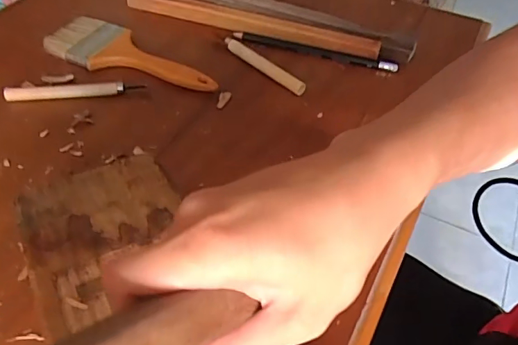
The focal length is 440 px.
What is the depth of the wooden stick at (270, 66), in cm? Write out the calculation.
Edges: (224, 39), (304, 92)
True size across the view ≈ 9.6 cm
Apparent size = √((304 - 224)² + (92 - 39)²) = 96 px
Distance = focal length × true size / apparent size = 440 × 9.6 / 96 = 44.0 cm
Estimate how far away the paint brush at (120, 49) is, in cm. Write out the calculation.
Edges: (44, 38), (218, 88)
True size across the view ≈ 18.3 cm
Apparent size = √((218 - 44)² + (88 - 38)²) = 181 px
Distance = focal length × true size / apparent size = 440 × 18.3 / 181 = 44.5 cm
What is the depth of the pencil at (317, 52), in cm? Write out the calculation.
Edges: (233, 35), (398, 68)
True size across the view ≈ 17.8 cm
Apparent size = √((398 - 233)² + (68 - 35)²) = 168 px
Distance = focal length × true size / apparent size = 440 × 17.8 / 168 = 46.6 cm
